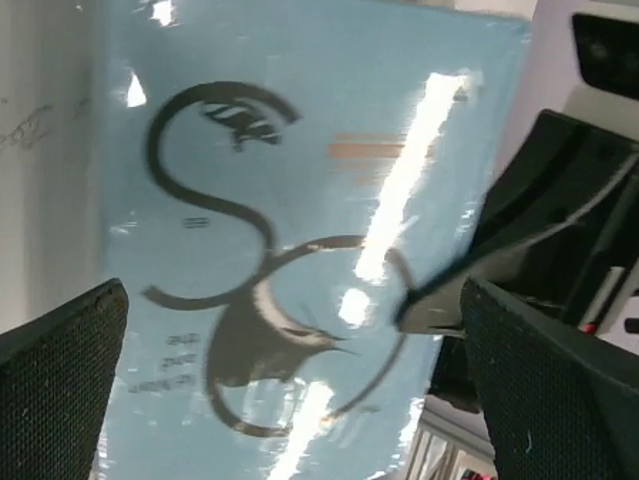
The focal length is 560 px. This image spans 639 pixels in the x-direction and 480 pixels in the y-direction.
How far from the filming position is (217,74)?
6.11 inches

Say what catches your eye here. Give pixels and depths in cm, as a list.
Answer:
- cover [288, 225]: 19.0 cm

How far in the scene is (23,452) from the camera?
3.59 inches

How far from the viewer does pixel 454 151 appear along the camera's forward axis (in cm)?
21.3

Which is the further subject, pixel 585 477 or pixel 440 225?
pixel 440 225

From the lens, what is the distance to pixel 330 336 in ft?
0.73

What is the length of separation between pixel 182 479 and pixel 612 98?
249 mm

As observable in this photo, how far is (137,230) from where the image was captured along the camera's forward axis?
0.536 ft

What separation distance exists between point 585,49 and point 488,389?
0.638ft

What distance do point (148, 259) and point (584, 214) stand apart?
17.5cm

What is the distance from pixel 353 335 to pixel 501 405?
114 mm

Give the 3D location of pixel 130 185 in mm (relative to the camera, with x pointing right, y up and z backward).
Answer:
(-54, 15, -156)

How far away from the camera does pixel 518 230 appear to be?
240mm

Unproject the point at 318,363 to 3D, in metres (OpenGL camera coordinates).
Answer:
(-0.001, -0.049, -0.226)

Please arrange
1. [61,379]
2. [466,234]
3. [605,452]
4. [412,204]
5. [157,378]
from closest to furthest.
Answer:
[605,452]
[61,379]
[157,378]
[412,204]
[466,234]

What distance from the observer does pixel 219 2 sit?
14.7 centimetres

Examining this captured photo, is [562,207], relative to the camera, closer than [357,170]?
No

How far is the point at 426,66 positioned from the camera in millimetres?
189
